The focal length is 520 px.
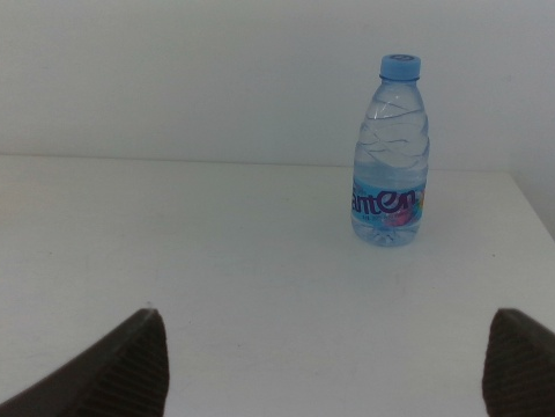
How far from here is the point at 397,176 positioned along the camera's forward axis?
43.8 centimetres

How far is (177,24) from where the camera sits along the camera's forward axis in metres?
0.587

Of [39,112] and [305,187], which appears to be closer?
[305,187]

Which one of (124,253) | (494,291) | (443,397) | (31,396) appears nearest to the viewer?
(31,396)

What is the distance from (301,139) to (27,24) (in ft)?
1.105

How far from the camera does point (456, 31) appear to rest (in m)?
0.553

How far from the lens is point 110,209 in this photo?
1.761 ft

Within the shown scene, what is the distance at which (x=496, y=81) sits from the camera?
57.2 centimetres

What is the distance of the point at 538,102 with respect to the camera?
22.66 inches

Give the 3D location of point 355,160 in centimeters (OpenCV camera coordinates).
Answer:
(6.9, -4.3, 46.2)

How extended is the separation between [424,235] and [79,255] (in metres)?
0.314

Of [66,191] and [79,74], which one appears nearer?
[66,191]

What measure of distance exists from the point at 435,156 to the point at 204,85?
0.944ft

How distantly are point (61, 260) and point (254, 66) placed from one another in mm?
295

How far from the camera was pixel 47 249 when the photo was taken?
471mm

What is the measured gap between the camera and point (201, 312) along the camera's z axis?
39.8 centimetres

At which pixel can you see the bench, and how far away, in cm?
[219, 266], 45.0 cm

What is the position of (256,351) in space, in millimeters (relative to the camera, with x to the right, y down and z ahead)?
(-15, 98, 361)
